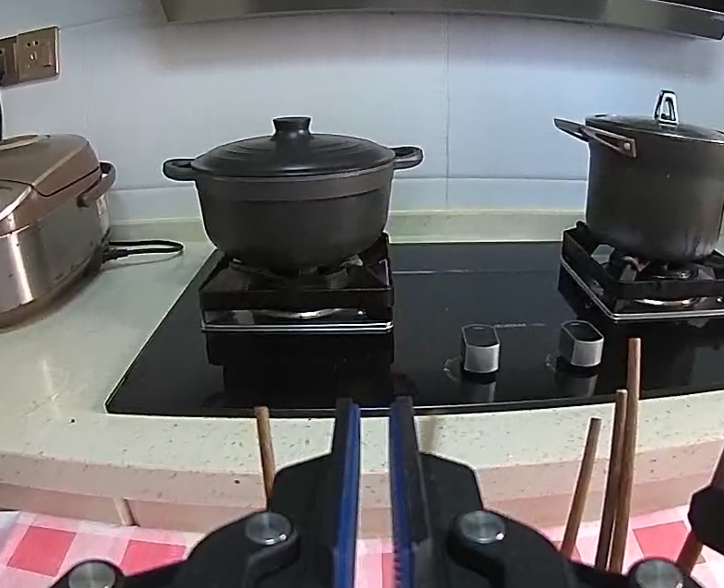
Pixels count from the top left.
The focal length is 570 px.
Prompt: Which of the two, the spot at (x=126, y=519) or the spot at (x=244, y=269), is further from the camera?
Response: That's the spot at (x=244, y=269).

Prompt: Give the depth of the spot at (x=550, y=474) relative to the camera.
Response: Around 41.9 cm.

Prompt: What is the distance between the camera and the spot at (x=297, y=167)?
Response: I'd say 57.1 cm.

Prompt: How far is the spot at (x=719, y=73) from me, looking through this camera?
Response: Around 85.6 cm.

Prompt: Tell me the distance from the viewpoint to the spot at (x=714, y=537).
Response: That's 12.6 cm.

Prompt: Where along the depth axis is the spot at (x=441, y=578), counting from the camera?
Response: Its depth is about 7.5 cm.

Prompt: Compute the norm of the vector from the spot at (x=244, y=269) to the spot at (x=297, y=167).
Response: 13.9 cm or so.

